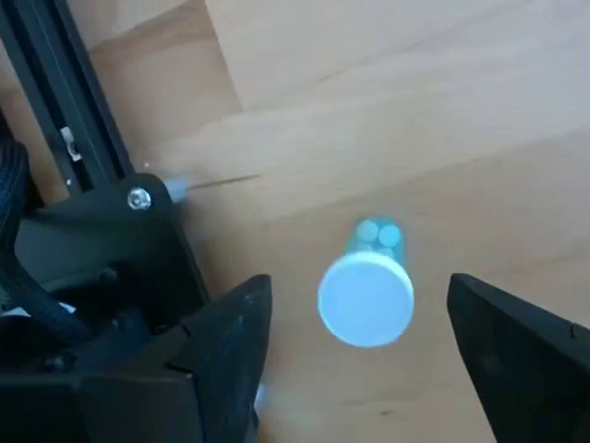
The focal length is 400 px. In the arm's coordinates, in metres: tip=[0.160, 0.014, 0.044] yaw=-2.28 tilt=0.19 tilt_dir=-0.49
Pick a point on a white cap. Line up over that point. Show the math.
White cap: at (366, 295)
Where the gripper would land: (356, 294)
Error right in the picture ≈ 0.003 m
Error up in the picture ≈ 0.000 m
Picture right, in the arm's axes = (cos(yaw), sin(yaw)) = (cos(-2.28), sin(-2.28)) = (-0.651, -0.759)
Picture up, in the arm's axes = (-sin(yaw), cos(yaw)) = (0.759, -0.651)
Move = error right * picture right + error up * picture up = 0.003 * (-0.651, -0.759) + 0.000 * (0.759, -0.651) = (-0.002, -0.002) m
Target = tip + move = (0.160, 0.014) + (-0.002, -0.002) = (0.158, 0.012) m
Length of the move = sqrt((-0.002)^2 + (-0.002)^2) = 0.003 m
Lined up before the move (within 0.02 m)? 0.003 < 0.02, so yes
